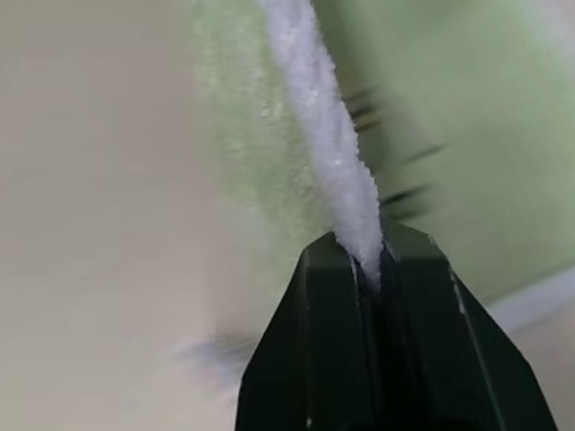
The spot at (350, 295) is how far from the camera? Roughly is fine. around 0.07 metres
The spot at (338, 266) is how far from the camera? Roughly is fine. around 0.08 metres
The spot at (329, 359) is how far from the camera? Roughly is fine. around 0.06 metres
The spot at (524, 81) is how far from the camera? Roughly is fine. around 0.20 metres
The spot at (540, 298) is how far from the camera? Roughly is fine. around 0.17 metres
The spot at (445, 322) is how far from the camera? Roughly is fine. around 0.07 metres
